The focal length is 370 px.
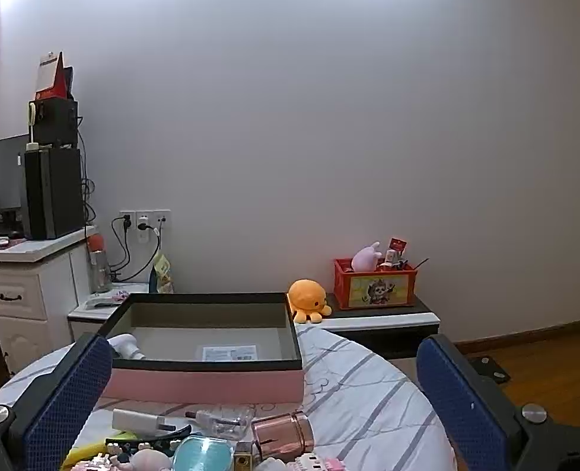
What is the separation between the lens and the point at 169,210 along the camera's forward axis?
1.553 metres

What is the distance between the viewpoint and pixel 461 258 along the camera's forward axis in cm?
168.3

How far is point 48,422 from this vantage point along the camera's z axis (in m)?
0.063

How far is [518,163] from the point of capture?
1.620 metres

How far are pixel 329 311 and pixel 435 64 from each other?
4.047 feet

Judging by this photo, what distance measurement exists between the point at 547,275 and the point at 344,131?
4.770 feet

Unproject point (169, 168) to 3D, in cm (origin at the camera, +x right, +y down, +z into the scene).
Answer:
(-52.4, -29.4, 152.1)

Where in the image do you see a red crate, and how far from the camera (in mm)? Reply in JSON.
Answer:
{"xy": [376, 287], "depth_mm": 1446}

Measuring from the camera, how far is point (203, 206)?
155.9cm

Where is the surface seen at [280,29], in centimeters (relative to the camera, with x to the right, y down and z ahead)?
(-2.6, -91.6, 144.5)

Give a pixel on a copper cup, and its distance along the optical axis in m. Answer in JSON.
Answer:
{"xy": [282, 433], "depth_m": 0.304}

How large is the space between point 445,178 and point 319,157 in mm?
611

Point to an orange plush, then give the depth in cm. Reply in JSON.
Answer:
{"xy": [308, 299], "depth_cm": 134.9}

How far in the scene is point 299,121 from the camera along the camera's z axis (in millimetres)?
1523

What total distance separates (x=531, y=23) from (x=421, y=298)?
169.4 centimetres

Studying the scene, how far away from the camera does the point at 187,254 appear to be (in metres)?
1.591

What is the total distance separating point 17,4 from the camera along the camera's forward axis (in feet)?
4.241

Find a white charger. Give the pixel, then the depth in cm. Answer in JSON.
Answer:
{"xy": [137, 419], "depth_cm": 31.3}

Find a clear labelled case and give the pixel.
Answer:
(229, 352)

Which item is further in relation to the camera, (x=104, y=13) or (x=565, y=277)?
(x=565, y=277)

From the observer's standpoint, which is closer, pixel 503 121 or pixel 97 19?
pixel 97 19

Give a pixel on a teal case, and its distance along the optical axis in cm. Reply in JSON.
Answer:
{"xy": [199, 466], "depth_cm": 26.3}
